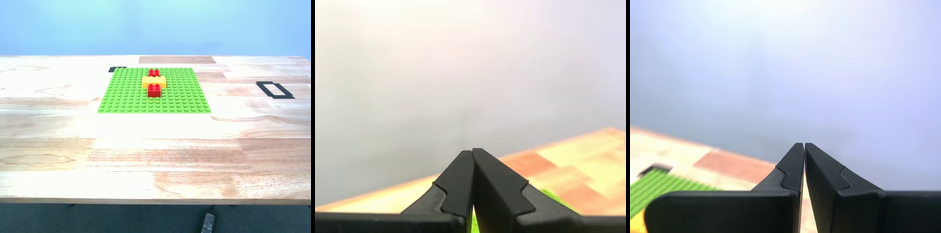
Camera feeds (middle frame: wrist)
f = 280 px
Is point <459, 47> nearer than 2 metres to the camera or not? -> yes
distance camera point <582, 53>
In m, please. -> around 1.507 metres
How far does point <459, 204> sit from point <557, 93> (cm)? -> around 153.0 centimetres
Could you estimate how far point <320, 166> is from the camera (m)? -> around 0.971 metres
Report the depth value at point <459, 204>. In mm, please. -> around 62 millimetres
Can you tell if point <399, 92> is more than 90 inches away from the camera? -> no
